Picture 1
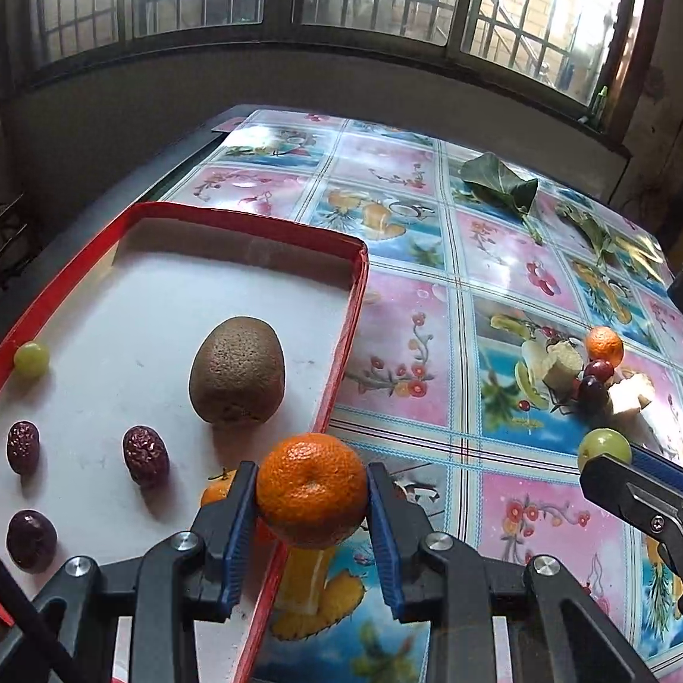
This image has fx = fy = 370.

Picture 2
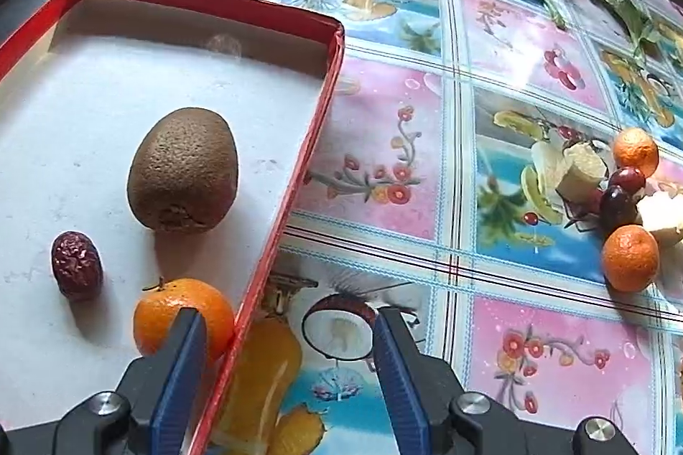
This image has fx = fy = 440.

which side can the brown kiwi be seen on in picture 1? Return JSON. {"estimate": "left"}
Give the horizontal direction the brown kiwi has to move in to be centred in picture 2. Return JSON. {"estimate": "right"}
